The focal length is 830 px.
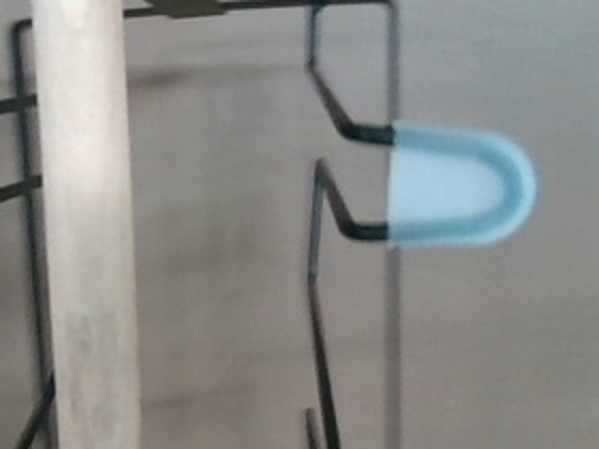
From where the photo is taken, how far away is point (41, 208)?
0.372m

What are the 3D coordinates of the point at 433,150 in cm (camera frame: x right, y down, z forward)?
(2.2, -1.3, 14.9)

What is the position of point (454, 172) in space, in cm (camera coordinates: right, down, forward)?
(2.6, -0.9, 14.8)

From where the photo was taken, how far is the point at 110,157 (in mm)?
118

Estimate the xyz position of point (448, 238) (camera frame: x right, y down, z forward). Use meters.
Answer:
(0.025, 0.002, 0.146)

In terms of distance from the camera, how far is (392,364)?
1.325 feet

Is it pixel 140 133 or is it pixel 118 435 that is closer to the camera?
pixel 118 435

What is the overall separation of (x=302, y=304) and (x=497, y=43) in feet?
0.482

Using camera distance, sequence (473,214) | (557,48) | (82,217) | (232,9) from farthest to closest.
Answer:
(557,48), (232,9), (473,214), (82,217)

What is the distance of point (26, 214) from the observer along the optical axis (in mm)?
369

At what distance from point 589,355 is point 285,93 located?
192mm

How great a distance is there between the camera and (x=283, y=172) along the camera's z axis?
1.269 ft

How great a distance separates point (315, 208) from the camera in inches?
15.26

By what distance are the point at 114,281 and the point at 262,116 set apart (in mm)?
268

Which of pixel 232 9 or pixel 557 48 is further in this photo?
pixel 557 48

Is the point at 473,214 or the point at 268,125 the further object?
the point at 268,125

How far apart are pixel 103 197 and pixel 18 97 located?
26.7 centimetres

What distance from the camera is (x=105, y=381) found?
0.401 feet

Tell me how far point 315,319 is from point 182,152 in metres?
0.099

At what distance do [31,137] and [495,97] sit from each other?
0.695 feet

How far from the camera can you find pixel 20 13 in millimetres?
361

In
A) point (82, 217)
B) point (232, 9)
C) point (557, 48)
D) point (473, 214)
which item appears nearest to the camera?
point (82, 217)

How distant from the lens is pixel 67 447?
4.91 inches
